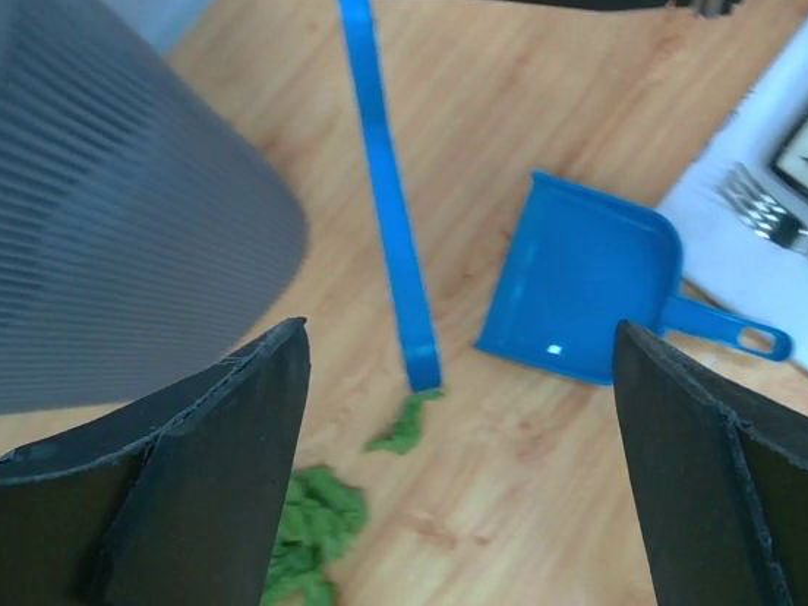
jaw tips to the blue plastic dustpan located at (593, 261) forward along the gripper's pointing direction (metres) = 0.187
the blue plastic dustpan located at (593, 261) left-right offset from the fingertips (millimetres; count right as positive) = 87
